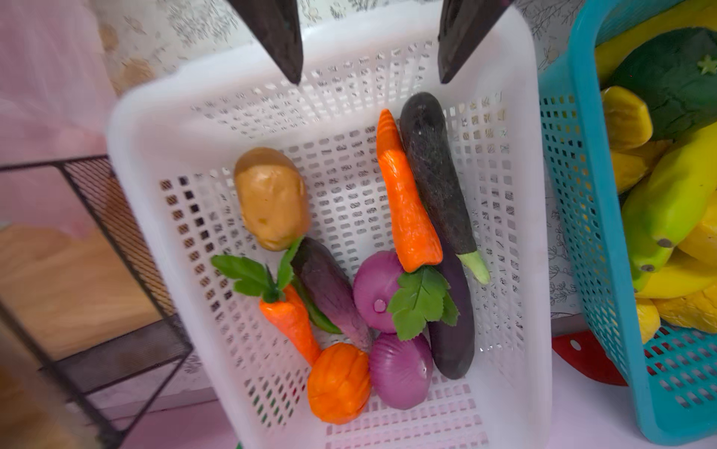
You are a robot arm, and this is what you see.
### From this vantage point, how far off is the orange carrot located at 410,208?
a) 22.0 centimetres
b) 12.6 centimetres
a

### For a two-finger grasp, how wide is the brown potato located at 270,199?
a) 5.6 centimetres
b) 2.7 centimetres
a

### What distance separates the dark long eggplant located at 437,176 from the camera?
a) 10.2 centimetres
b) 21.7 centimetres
b

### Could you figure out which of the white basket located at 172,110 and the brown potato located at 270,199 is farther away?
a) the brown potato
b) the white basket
a

